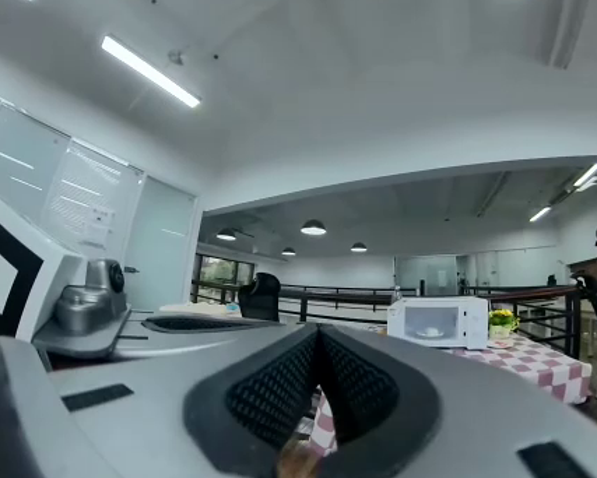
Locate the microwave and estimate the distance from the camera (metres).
<436, 322>, 0.98 metres
